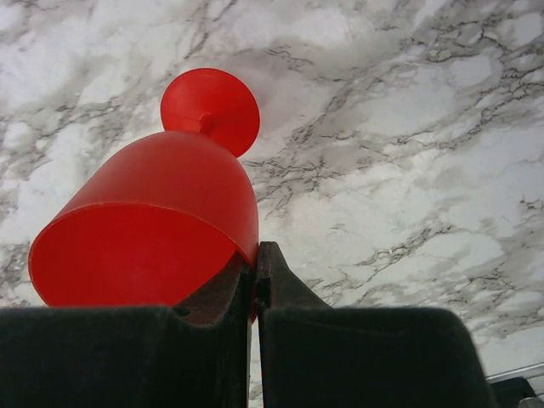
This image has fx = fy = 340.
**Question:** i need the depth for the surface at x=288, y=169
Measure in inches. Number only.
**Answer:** 12.8

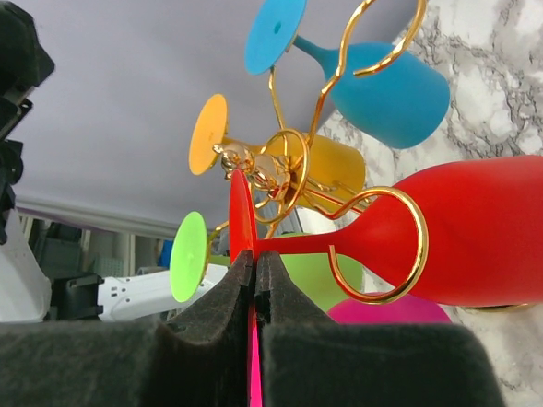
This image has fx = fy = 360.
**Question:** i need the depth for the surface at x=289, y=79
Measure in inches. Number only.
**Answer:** 25.7

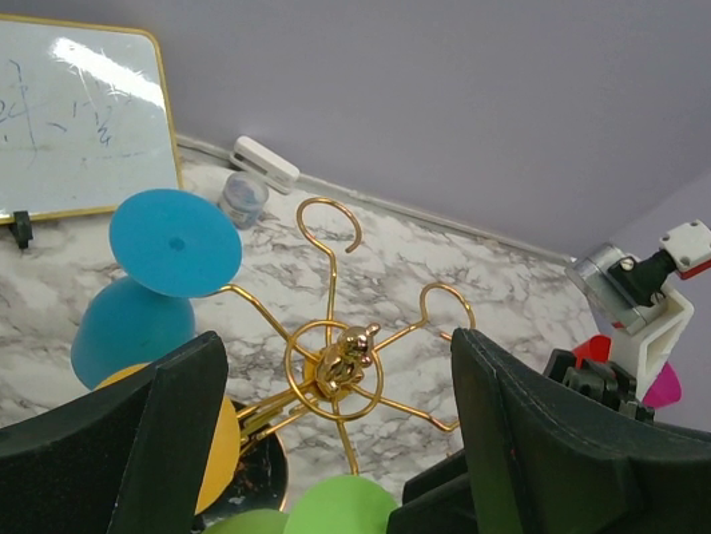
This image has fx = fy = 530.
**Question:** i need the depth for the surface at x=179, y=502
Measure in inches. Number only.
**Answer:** 4.3

